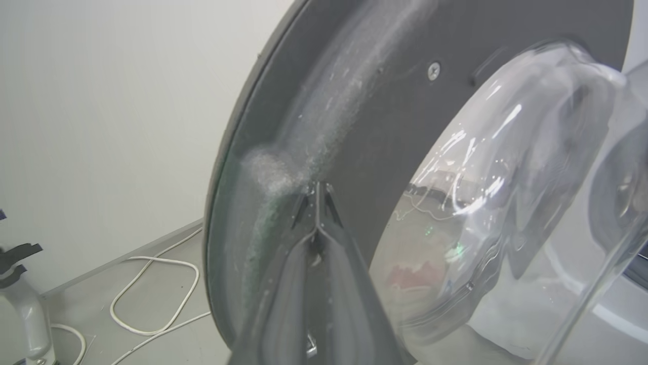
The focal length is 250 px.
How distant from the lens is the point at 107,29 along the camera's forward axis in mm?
455

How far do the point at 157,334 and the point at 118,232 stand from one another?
0.277 meters

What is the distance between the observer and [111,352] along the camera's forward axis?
54.3cm

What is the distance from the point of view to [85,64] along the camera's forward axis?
464mm

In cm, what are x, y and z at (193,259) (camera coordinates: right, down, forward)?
(-40.5, 26.5, 77.9)

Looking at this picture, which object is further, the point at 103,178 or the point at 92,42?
the point at 103,178

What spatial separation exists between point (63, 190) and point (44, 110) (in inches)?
7.15

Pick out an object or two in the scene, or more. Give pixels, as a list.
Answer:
- dusty dark door (394, 116)
- glass bowl (507, 177)

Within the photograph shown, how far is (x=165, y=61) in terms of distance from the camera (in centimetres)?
52.7

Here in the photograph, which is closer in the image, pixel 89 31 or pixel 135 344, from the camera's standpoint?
pixel 89 31

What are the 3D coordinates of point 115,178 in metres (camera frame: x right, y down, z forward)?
(-0.484, 0.006, 0.573)

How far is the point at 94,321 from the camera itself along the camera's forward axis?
0.604 meters

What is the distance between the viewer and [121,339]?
1.870ft

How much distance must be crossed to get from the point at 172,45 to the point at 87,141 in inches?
10.80

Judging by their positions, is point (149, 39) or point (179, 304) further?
point (179, 304)

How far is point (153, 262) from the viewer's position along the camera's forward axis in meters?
0.768

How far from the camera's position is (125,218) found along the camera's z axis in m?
0.631

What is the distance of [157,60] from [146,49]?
2.6 centimetres
